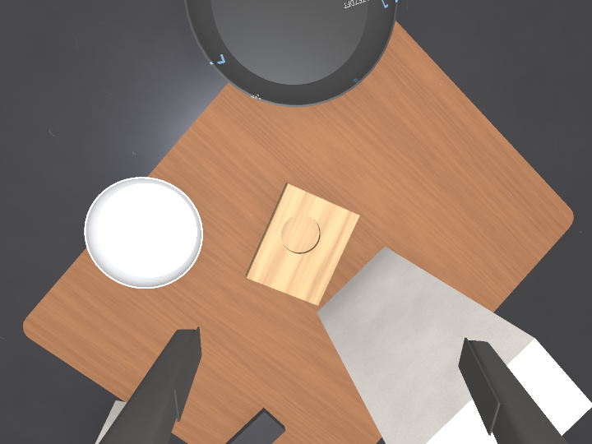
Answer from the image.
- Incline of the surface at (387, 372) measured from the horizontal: 90 deg
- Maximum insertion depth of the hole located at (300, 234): 0.005 metres
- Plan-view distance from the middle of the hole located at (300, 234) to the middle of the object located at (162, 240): 0.117 metres
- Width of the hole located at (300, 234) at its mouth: 0.031 metres
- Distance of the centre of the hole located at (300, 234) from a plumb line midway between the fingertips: 0.021 metres
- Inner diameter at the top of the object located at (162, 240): 0.081 metres
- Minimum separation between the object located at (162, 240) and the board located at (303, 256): 0.041 metres
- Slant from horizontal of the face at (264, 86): 30 deg
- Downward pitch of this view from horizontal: 78 deg
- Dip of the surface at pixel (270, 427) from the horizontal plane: 0 deg
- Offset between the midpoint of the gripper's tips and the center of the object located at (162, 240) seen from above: 0.096 metres
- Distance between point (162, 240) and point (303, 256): 0.110 metres
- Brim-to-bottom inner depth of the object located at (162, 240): 0.012 metres
